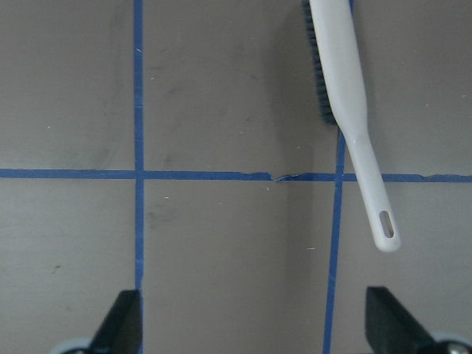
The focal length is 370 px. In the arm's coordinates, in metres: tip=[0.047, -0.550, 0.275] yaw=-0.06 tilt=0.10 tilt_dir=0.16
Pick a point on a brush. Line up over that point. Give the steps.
Brush: at (349, 91)
Going straight down, the gripper lands at: (211, 196)
Offset right in the picture ~ 0.140 m
Offset up in the picture ~ 0.116 m
Picture right, in the arm's axes = (cos(yaw), sin(yaw)) = (cos(-0.06), sin(-0.06)) = (0.998, -0.060)
Picture up, in the arm's axes = (-sin(yaw), cos(yaw)) = (0.060, 0.998)
Move = offset right * picture right + offset up * picture up = 0.140 * (0.998, -0.060) + 0.116 * (0.060, 0.998) = (0.147, 0.107) m
New position = tip + move = (0.047, -0.550) + (0.147, 0.107) = (0.194, -0.443) m
Length of the move = sqrt(0.147**2 + 0.107**2) = 0.182 m
Lined up already (within 0.02 m)? 0.182 >= 0.02, so no
